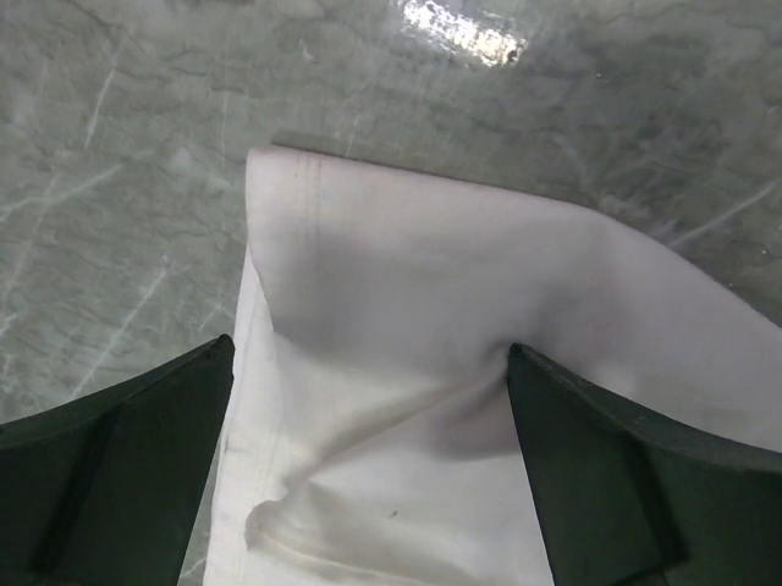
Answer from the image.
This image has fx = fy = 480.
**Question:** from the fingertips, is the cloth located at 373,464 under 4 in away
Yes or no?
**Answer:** yes

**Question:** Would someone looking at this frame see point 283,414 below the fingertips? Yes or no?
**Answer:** yes

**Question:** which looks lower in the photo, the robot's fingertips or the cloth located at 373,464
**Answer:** the cloth located at 373,464

